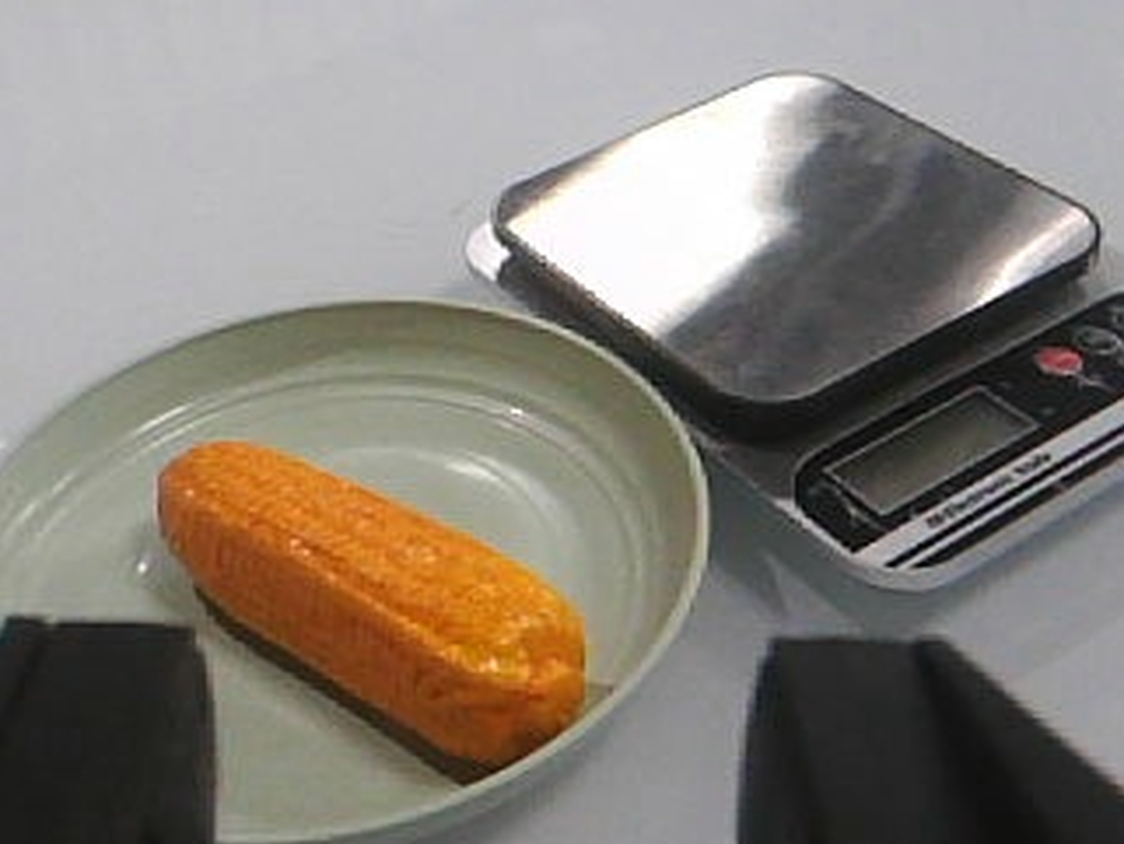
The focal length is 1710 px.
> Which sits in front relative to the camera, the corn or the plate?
Of the plate and the corn, the one nearer the lens is the corn.
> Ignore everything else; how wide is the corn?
The corn has a width of 4.6 cm.
